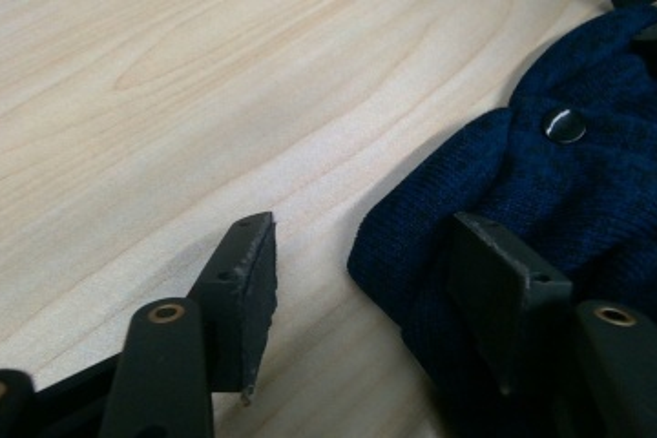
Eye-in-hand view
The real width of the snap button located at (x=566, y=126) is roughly 11 millimetres.
